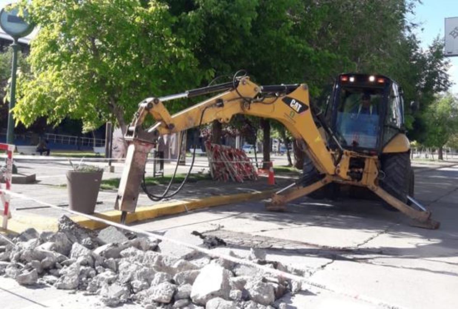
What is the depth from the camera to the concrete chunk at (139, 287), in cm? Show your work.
Opposite edges: (130, 286), (149, 286)
Real span across the view ≈ 20.2 cm
Span in the image = 149 - 130 = 19 px
Focal length ≈ 510 px
Distance = focal length × real span / span in the image = 510 × 20.2 / 19 = 542.2 cm
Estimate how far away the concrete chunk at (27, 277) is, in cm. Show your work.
Opposite edges: (15, 280), (38, 276)
Real span across the view ≈ 25.3 cm
Span in the image = √((38 - 15)² + (280 - 276)²) = 23 px
Distance = focal length × real span / span in the image = 510 × 25.3 / 23 = 561.0 cm
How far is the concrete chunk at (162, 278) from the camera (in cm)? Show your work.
Opposite edges: (150, 283), (171, 277)
Real span across the view ≈ 23.6 cm
Span in the image = √((171 - 150)² + (283 - 277)²) = 22 px
Distance = focal length × real span / span in the image = 510 × 23.6 / 22 = 547.1 cm
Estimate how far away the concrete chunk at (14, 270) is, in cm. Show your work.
Opposite edges: (4, 270), (21, 270)
Real span across the view ≈ 19.4 cm
Span in the image = 21 - 4 = 17 px
Distance = focal length × real span / span in the image = 510 × 19.4 / 17 = 582.0 cm
